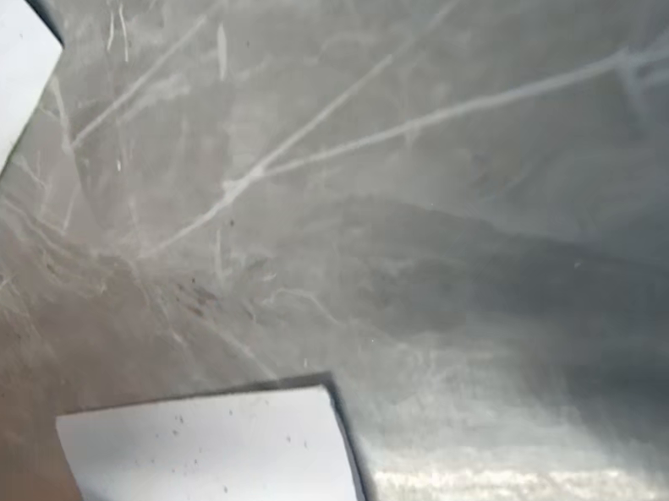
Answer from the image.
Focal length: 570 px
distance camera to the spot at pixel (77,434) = 8.3 in
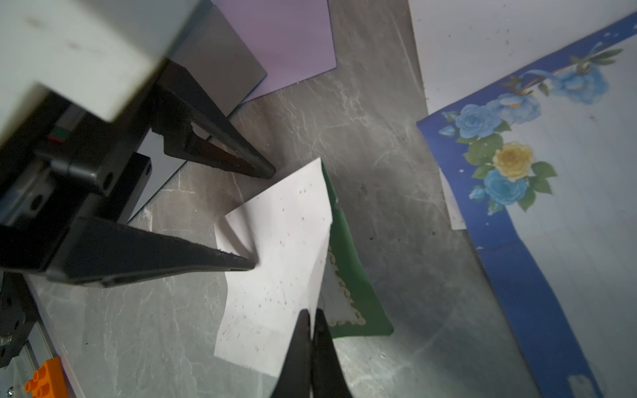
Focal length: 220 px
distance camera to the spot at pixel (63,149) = 3.4 in
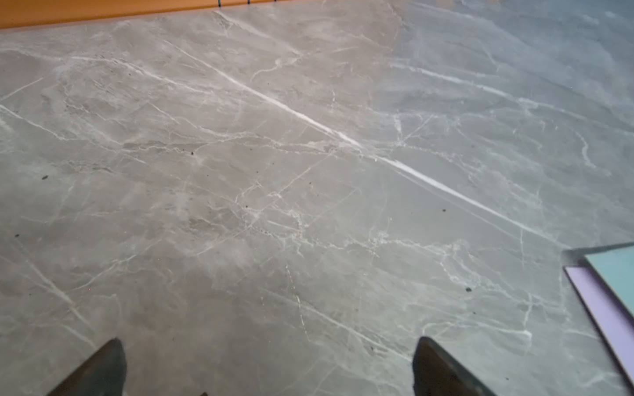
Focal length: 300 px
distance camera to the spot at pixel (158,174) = 7.8 in
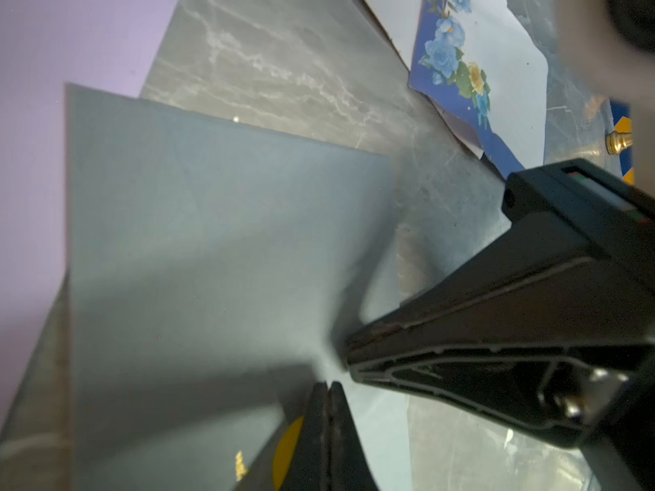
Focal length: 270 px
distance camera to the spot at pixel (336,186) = 4.2 in
